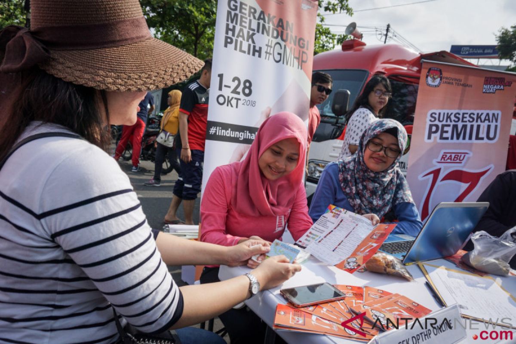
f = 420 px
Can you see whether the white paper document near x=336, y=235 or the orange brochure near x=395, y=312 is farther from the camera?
Farther: the white paper document

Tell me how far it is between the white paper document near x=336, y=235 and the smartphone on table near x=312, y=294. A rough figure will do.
Somewhere around 30 cm.

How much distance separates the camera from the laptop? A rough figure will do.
The camera is 133 cm from the laptop.

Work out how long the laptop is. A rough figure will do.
Around 34 cm, longest side.

